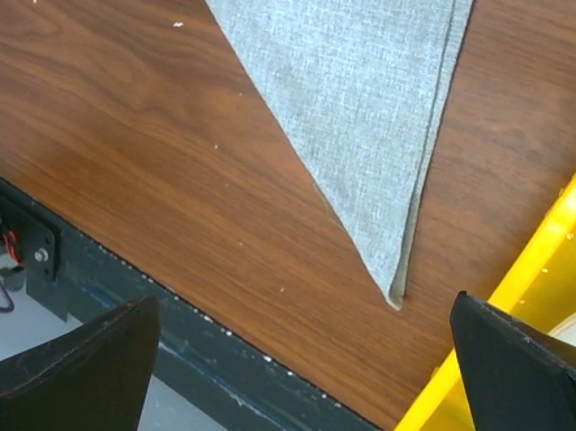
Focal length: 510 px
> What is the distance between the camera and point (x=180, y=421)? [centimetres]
52.8 centimetres.
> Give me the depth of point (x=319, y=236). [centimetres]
37.0 centimetres.
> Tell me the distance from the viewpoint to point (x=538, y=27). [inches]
10.2 inches.
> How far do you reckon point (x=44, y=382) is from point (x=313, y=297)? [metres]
0.315 metres.
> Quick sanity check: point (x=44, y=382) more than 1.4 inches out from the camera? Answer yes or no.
Yes.
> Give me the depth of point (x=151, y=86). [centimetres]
40.3 centimetres.
